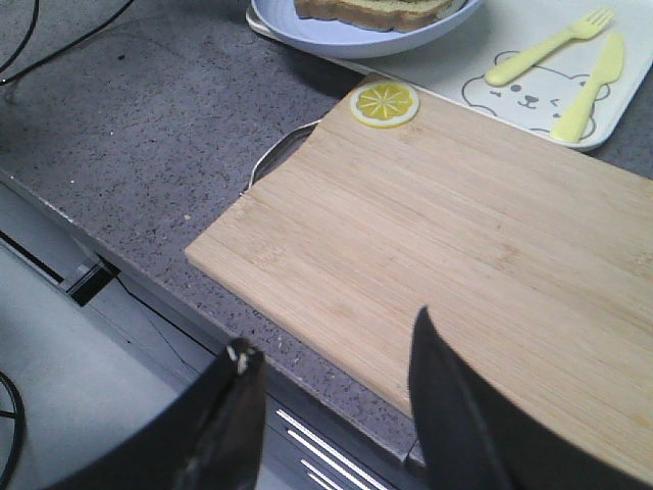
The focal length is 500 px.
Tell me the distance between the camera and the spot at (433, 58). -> 482 mm
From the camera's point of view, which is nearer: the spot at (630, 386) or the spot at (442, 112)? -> the spot at (630, 386)
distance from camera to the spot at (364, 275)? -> 333 mm
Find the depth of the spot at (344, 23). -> 472 mm
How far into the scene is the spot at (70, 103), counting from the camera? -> 474 mm
